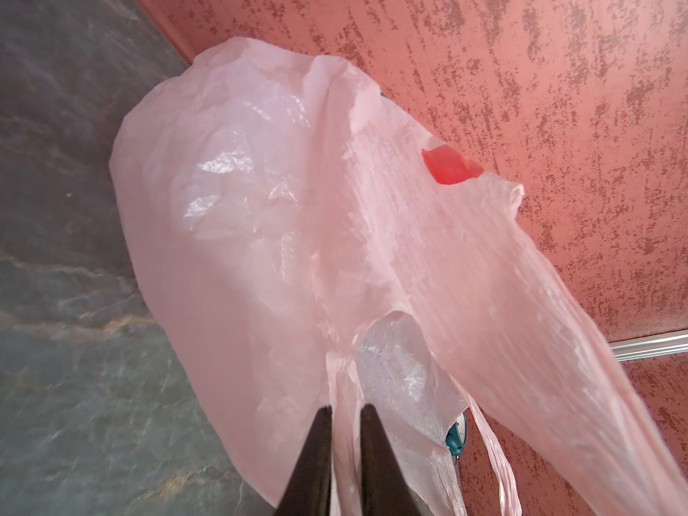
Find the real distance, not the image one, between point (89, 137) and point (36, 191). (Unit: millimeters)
60 millimeters
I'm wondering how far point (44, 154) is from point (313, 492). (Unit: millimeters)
268 millimeters
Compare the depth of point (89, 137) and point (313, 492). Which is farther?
point (89, 137)
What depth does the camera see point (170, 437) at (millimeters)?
214 millimeters
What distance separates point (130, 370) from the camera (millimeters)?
206 millimeters
